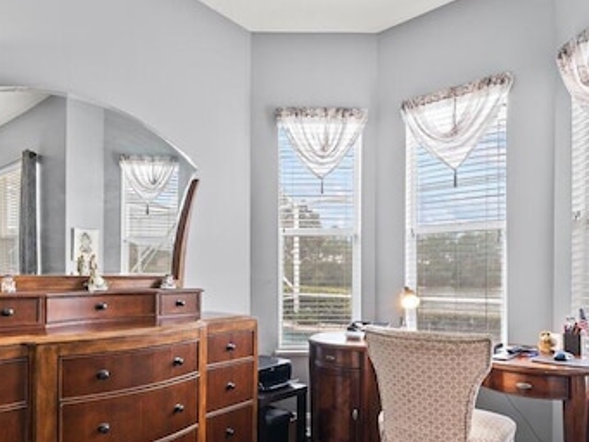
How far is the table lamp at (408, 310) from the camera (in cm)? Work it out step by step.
Edge pixels: (410, 287), (408, 329)
True span ≈ 30.2 cm
Span in pixels = √((410 - 408)² + (329 - 287)²) = 42 px
Focal length ≈ 460 px
Distance = focal length · true span / span in pixels = 460 · 30.2 / 42 = 330.8 cm
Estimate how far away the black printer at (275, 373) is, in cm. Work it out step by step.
Edge pixels: (270, 355), (270, 390)
True span ≈ 24.8 cm
Span in pixels = 390 - 355 = 35 px
Distance = focal length · true span / span in pixels = 460 · 24.8 / 35 = 325.9 cm
